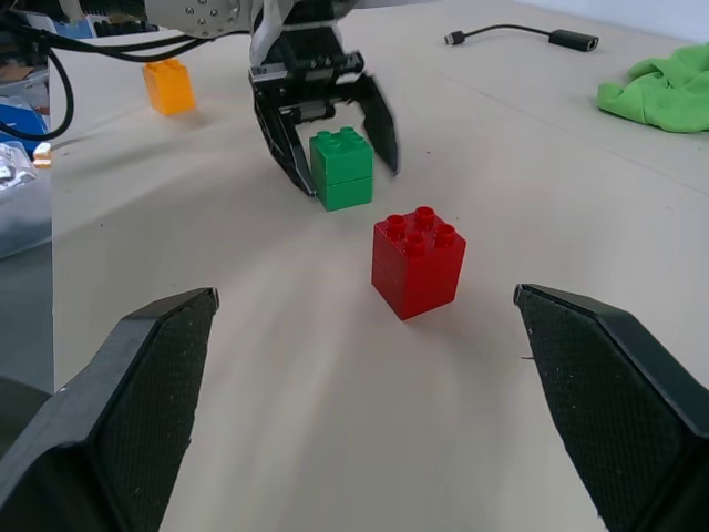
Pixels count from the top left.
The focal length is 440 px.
What's the depth to the spot at pixel (165, 223)?
[A] 49 centimetres
[B] 27 centimetres
B
What's the depth to the spot at pixel (223, 389)?
[A] 18 centimetres
[B] 39 centimetres
[C] 8 centimetres
A
What's the depth to the red cube located at (418, 263)?
[A] 91 centimetres
[B] 41 centimetres
[C] 9 centimetres
[D] 19 centimetres
D
What's the depth to the yellow-orange cube located at (170, 88)?
[A] 38 centimetres
[B] 25 centimetres
[C] 16 centimetres
A
What's the depth to the spot at pixel (261, 273)?
[A] 41 centimetres
[B] 24 centimetres
B
What's the depth to the spot at pixel (233, 321)?
[A] 21 centimetres
[B] 39 centimetres
A
what depth is the spot at pixel (156, 340) at
[A] 7 centimetres
[B] 5 centimetres
A
What's the length of the vector from the red cube located at (418, 263) to the spot at pixel (221, 394)?
[A] 16 centimetres
[B] 10 centimetres
[C] 27 centimetres
[D] 46 centimetres
B
